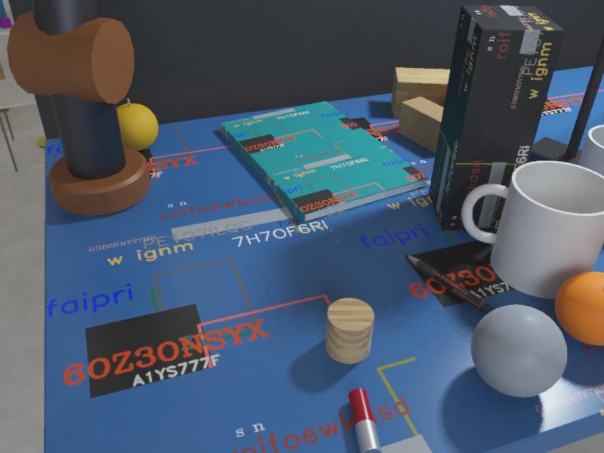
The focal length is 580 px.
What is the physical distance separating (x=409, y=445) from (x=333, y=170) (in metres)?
0.357

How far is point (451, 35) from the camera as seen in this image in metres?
1.008

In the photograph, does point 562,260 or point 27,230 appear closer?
point 562,260

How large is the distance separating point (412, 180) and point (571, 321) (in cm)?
25.5

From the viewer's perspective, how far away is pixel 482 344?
420 millimetres

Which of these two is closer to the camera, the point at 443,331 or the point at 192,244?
the point at 443,331

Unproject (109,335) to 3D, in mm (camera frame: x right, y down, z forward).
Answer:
(-161, 91, 483)

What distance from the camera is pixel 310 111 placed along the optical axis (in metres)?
0.813

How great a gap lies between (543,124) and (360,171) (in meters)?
0.315

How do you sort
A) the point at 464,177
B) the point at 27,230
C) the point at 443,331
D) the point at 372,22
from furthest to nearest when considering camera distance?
the point at 27,230 → the point at 372,22 → the point at 464,177 → the point at 443,331

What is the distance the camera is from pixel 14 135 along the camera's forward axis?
87.69 inches

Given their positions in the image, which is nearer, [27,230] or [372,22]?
[372,22]

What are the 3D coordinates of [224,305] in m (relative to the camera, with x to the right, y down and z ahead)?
(-0.069, 0.070, 0.515)

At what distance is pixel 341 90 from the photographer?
996mm

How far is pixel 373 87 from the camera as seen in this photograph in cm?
101.4

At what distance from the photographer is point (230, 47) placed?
0.887 m

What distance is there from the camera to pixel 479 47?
494 mm

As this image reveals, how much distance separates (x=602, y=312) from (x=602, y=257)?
0.150 metres

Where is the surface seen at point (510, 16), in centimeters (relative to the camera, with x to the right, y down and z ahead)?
(18.7, -18.9, 51.8)

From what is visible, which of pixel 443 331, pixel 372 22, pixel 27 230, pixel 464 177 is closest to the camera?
pixel 443 331

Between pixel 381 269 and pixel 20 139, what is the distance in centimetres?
202.3

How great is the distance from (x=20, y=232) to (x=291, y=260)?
4.687ft

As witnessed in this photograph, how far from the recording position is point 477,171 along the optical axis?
56.7cm
